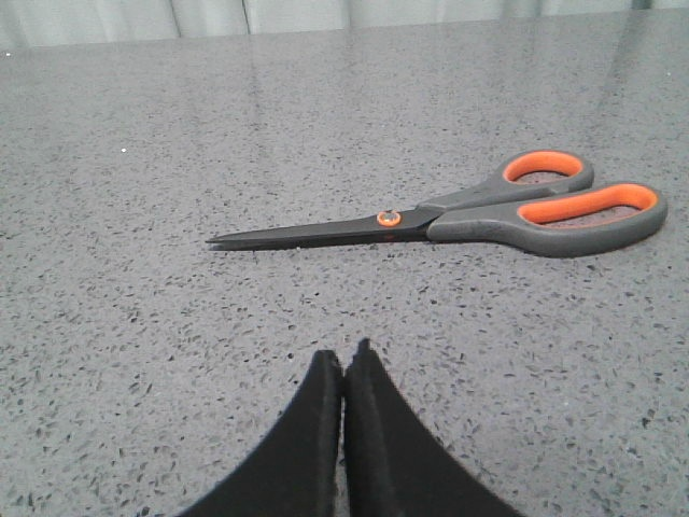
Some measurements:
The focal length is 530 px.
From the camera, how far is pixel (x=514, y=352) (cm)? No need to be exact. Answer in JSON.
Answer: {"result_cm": 18}
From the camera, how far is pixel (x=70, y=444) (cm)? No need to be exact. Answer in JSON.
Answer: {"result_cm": 16}
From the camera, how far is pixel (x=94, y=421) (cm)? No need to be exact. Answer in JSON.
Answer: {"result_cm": 16}
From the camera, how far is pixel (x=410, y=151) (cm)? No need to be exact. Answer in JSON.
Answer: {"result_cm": 31}
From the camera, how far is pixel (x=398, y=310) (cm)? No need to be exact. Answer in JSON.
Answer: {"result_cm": 20}
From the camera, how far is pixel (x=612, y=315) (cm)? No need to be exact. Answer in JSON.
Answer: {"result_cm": 19}
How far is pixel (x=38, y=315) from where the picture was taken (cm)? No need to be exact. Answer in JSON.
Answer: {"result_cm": 21}
